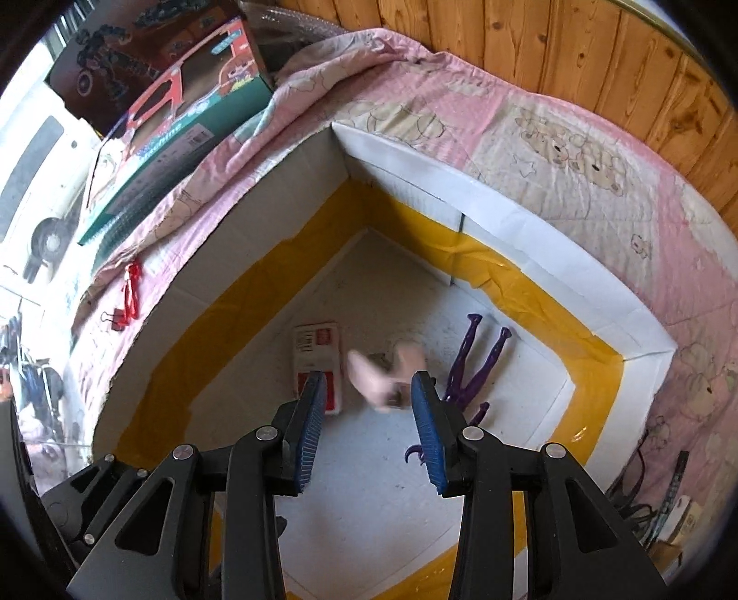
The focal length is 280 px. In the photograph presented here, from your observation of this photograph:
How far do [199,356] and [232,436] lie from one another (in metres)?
0.090

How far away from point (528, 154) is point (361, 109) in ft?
0.731

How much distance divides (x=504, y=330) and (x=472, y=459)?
5.72 inches

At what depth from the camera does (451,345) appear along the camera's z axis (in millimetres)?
206

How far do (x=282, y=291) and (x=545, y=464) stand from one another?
19.9cm

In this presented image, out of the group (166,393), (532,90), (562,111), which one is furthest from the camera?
(532,90)

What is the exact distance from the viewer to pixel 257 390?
0.734 ft

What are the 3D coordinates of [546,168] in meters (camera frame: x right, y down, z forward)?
(0.201, -0.152, 0.241)

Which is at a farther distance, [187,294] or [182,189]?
[182,189]

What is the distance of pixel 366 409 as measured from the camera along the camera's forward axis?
0.672 ft

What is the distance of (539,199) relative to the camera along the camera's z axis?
0.232 metres

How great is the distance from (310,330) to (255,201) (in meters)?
0.112

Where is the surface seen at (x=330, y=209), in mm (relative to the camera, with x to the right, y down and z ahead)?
(-25, -69, 195)

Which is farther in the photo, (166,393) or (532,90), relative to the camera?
(532,90)

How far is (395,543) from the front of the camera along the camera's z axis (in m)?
0.166

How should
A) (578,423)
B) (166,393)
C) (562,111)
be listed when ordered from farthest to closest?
1. (562,111)
2. (166,393)
3. (578,423)

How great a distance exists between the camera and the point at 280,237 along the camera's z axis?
17.5cm

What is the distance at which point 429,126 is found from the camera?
0.285 meters

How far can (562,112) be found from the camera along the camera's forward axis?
0.255m

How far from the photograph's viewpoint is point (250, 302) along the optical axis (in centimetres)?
19.0

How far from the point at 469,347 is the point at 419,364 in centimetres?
3.9

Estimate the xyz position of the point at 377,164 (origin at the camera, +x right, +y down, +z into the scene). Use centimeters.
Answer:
(0.7, -8.0, 14.8)

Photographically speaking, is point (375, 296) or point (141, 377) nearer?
point (141, 377)
